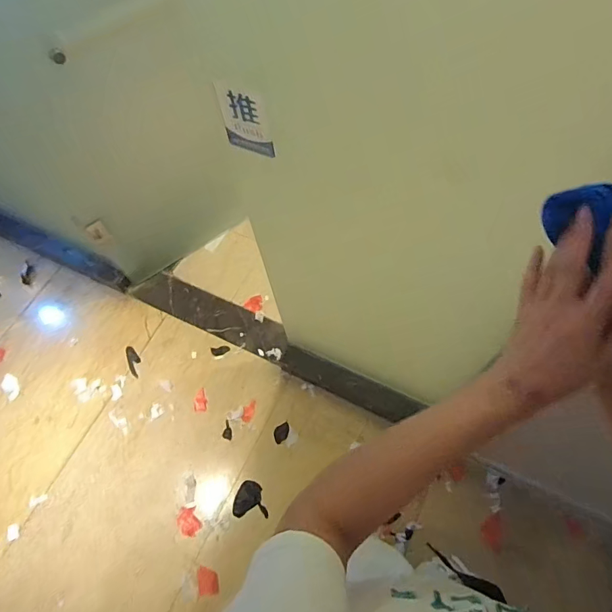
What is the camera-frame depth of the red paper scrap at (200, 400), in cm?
147.8
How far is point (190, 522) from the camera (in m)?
1.30
